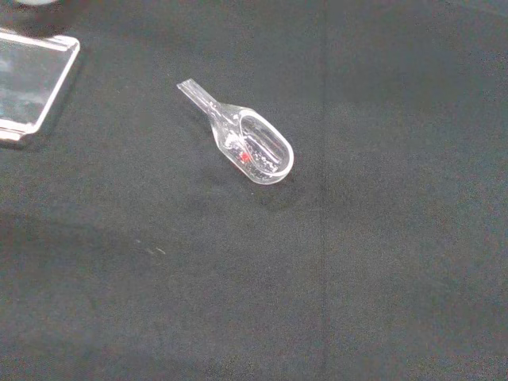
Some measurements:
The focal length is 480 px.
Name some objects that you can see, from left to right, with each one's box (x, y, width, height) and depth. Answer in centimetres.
1. clear plastic tray: [0, 29, 80, 114], 33.9 cm
2. clear plastic scoop: [178, 79, 116, 106], 32.6 cm

